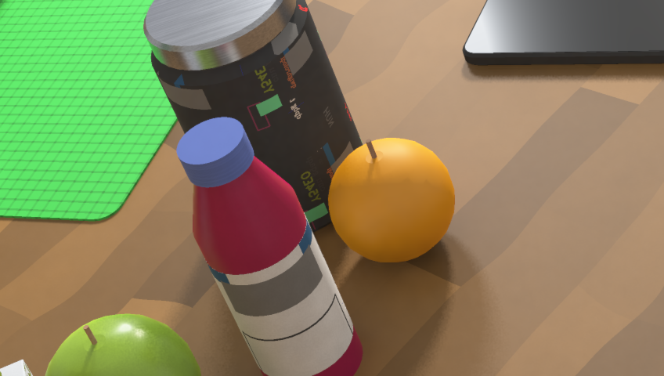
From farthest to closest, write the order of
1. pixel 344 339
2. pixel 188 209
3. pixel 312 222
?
pixel 188 209, pixel 312 222, pixel 344 339

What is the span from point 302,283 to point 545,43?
0.243m

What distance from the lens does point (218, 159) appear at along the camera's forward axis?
2.450 ft

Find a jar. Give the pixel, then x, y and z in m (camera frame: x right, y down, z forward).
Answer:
[258,85], at (-0.035, -0.048, 0.850)

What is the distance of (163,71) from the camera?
86.5cm

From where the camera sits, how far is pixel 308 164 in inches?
34.82

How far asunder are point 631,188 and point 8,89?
425mm

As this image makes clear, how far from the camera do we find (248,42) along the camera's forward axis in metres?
0.840

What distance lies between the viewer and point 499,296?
0.837m

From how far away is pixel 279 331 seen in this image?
79.6 centimetres

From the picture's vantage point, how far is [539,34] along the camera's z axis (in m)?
0.965

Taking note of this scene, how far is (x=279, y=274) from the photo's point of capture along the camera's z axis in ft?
2.551

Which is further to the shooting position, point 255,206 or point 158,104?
point 158,104

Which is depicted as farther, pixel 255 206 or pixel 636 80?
pixel 636 80

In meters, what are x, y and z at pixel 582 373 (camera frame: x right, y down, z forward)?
(0.109, 0.080, 0.784)

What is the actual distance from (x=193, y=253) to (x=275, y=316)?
15.1 cm

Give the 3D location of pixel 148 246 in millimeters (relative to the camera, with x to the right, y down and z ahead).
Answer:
(-96, 31, 949)

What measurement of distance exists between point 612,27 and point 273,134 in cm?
20.3
